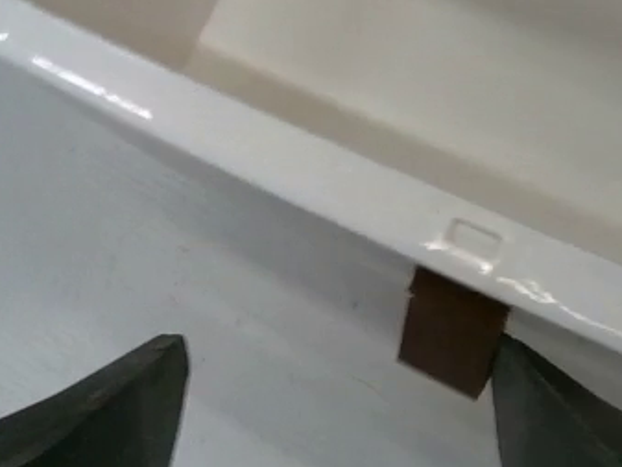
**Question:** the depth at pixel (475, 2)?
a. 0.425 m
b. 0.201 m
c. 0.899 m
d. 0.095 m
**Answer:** b

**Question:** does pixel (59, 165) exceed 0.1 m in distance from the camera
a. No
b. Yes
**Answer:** b

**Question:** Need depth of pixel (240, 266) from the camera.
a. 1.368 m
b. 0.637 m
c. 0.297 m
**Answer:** c

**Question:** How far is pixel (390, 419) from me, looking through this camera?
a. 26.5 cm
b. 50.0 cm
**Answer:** a

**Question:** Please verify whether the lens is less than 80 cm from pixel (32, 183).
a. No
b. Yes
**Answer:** b

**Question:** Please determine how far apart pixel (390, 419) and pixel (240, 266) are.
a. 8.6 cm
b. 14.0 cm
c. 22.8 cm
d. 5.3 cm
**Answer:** a

